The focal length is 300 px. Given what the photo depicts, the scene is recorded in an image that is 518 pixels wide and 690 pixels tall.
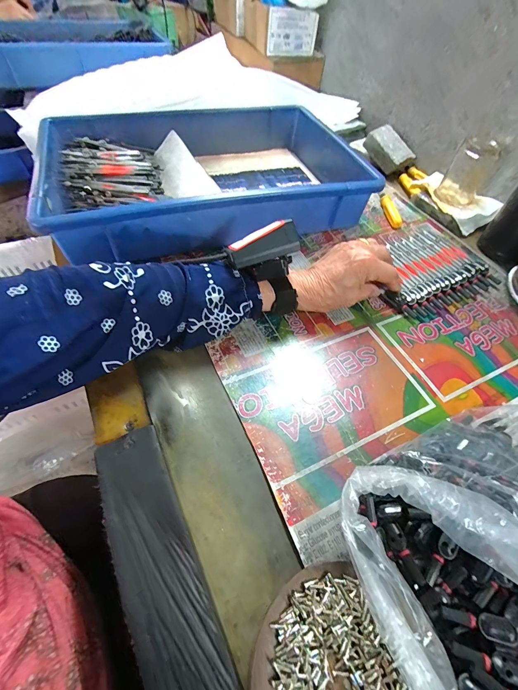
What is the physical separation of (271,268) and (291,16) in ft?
2.062

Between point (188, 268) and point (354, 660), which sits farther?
point (188, 268)

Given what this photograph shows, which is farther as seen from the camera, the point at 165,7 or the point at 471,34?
the point at 165,7

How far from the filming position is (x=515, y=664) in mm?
174

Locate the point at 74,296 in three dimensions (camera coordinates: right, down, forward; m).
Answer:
(-0.139, -0.036, 0.226)

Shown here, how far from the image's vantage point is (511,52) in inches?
15.56

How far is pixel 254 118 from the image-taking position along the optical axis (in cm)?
51.5

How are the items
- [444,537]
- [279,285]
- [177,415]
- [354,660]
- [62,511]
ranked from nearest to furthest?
[354,660] < [444,537] < [177,415] < [279,285] < [62,511]

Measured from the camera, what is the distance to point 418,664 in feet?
0.570

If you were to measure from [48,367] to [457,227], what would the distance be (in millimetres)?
553

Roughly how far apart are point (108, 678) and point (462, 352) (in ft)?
1.492

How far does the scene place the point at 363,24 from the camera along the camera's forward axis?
1.836 feet

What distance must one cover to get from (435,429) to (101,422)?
299 millimetres

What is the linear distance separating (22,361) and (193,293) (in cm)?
13.2

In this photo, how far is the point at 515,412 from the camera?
294mm

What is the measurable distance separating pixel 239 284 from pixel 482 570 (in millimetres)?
281

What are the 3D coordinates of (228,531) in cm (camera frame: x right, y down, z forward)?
(-2.3, 14.0, 22.4)

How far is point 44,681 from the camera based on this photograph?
0.660 feet

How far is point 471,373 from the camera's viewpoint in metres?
0.317

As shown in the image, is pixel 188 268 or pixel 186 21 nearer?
pixel 188 268

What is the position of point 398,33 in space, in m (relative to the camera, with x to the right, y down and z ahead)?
(0.237, -0.532, 0.512)

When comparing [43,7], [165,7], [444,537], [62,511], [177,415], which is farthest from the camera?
[43,7]

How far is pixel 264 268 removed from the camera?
0.286 m
